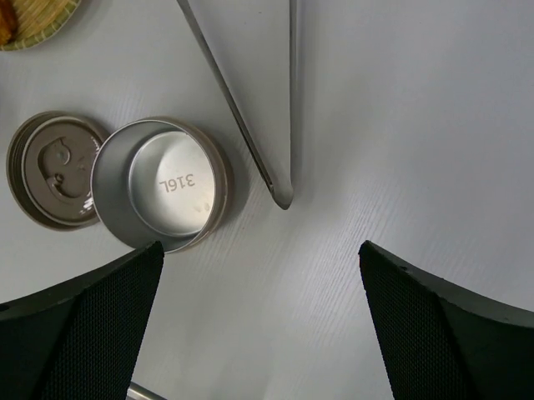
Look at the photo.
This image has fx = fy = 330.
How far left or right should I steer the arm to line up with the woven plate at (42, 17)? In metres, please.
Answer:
Left by 0.203 metres
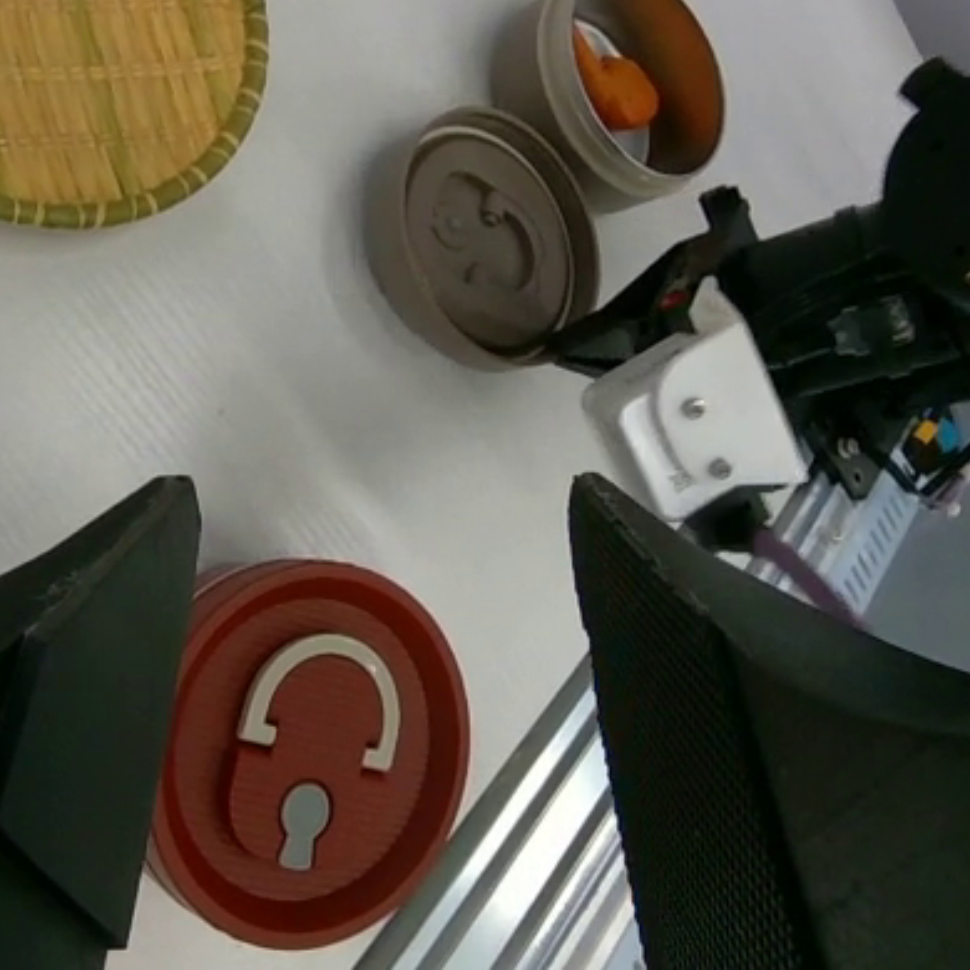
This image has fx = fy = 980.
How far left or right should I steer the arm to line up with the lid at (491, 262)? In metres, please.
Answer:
Right by 0.052 metres
